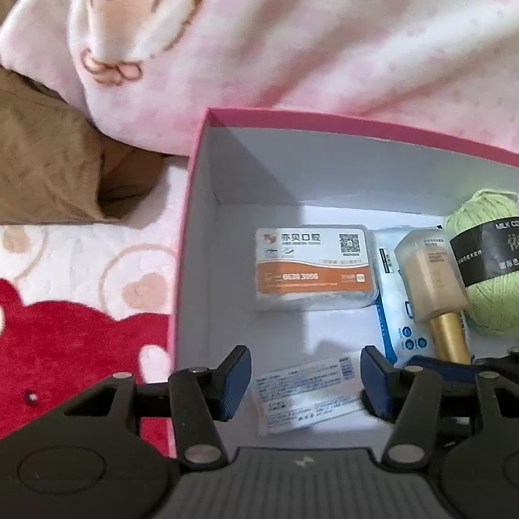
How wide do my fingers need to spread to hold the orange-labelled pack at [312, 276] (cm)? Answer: about 8.6 centimeters
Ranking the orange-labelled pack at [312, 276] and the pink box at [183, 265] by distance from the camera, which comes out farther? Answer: the orange-labelled pack
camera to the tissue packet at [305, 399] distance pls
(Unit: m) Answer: about 0.217 meters
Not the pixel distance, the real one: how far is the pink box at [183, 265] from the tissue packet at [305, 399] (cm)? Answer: about 12.0 centimeters
